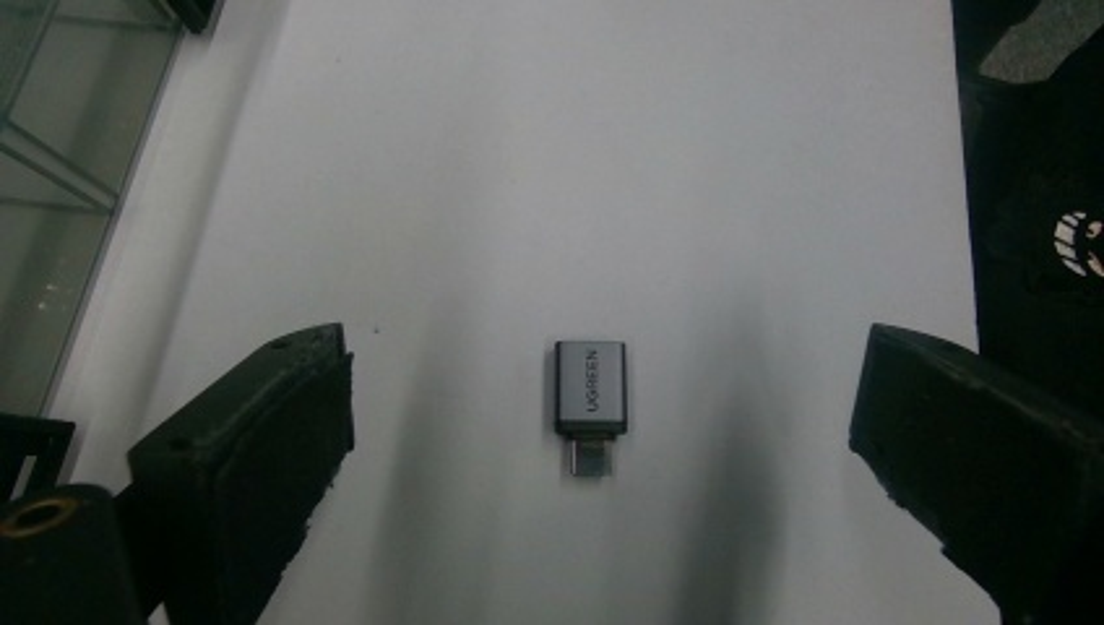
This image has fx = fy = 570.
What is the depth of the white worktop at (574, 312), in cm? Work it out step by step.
True span: about 19.4 cm
Opposite edges: (95, 312), (972, 312)
Span in the image = 972 - 95 = 877 px
Distance = focal length * true span / span in the image = 570 * 19.4 / 877 = 12.6 cm
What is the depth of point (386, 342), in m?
0.121
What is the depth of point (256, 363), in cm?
7.7
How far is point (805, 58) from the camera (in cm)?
14.4
